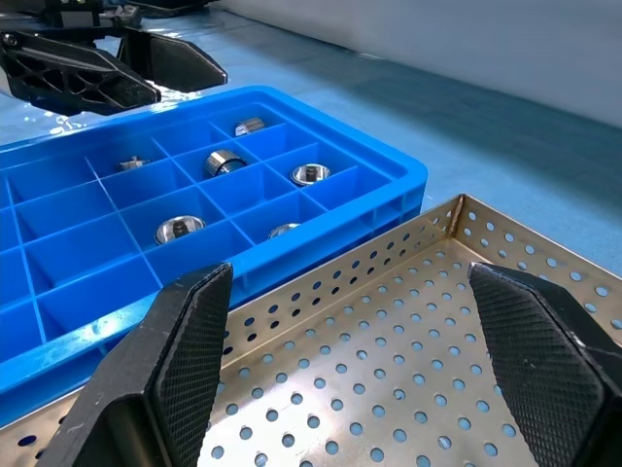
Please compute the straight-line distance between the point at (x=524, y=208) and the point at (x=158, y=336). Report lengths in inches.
13.1 in
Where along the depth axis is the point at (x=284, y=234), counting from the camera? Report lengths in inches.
8.2 in
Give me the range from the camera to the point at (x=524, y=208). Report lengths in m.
0.321 m
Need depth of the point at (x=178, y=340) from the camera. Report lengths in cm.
6.7 cm
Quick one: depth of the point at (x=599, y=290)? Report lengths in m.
0.224 m
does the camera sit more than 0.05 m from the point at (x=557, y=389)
yes
